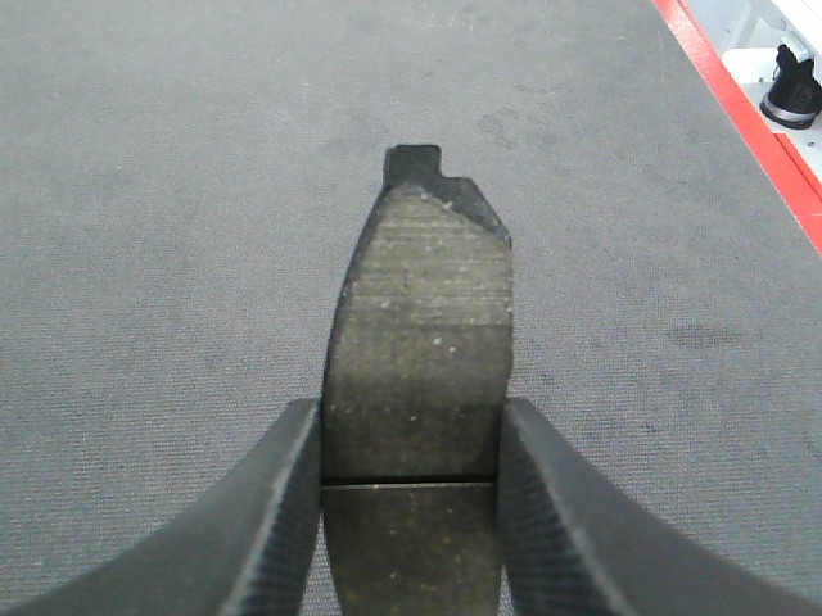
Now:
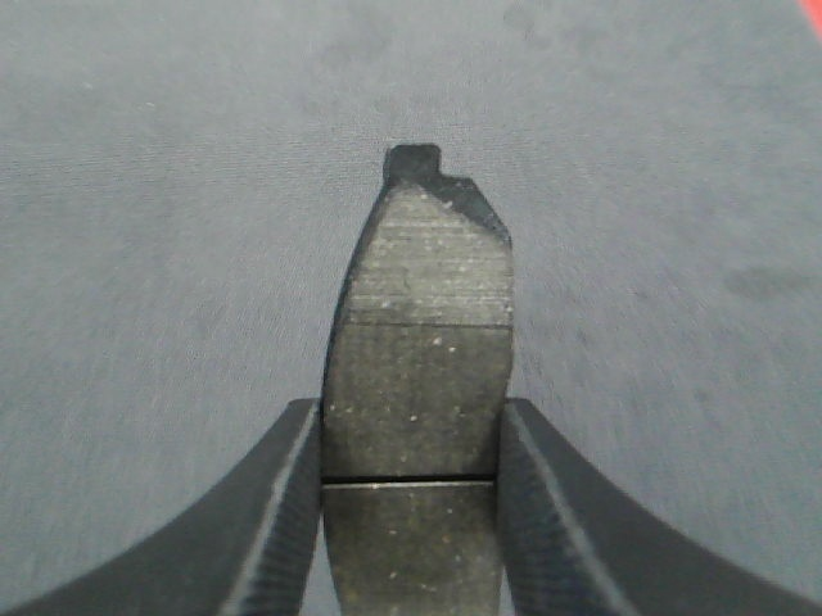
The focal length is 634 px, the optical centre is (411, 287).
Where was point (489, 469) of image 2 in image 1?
moved
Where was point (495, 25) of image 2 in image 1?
[471, 130]
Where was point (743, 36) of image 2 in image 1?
[679, 143]
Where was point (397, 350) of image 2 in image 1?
moved
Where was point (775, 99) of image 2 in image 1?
[706, 192]
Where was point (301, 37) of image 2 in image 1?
[307, 136]
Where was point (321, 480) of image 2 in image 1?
on the gripper
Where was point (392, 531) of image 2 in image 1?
moved
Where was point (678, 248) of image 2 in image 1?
[627, 307]
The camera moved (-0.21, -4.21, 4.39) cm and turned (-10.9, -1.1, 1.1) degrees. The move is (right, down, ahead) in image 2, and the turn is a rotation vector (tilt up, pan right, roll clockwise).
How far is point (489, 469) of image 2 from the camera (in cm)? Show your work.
In image 1: it moved, so can't triangulate
Depth by eye ≈ 11.7 cm
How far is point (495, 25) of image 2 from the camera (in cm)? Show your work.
In image 1: (471, 130)
Lens distortion: small
Without the rotation = (471, 130) rotated by (10.9, 1.1, -1.1) degrees = (483, -8)
Parallax in y = -8 − 25 = -33 px
Pixels from centre = -8 − 287 = -295 px
Depth = (focal length × move down − pixels from centre × move ahead) / parallax = (634 × (-4.21) − (-295) × 4.39) / (-33) = (-2669.14 − (-1295.05)) / (-33) = -1374.09 / (-33) = 41.6 cm
